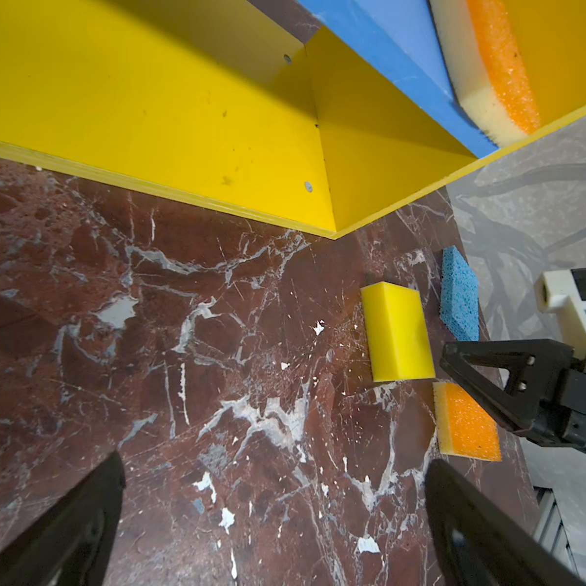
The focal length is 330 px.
Which side of the yellow block near (x=396, y=330) do I put my fingers on to slide it farther from the gripper, right or left, in the camera view?
Answer:
left
Suppose I mirror this picture across its vertical axis. Would the thick yellow sponge near (x=468, y=436) then appear on the left or right?
Answer:
left
A puck slides from the yellow block near (x=396, y=330) horizontally toward the left border of the image. Will it go over the image's central vertical line?
Answer:
yes
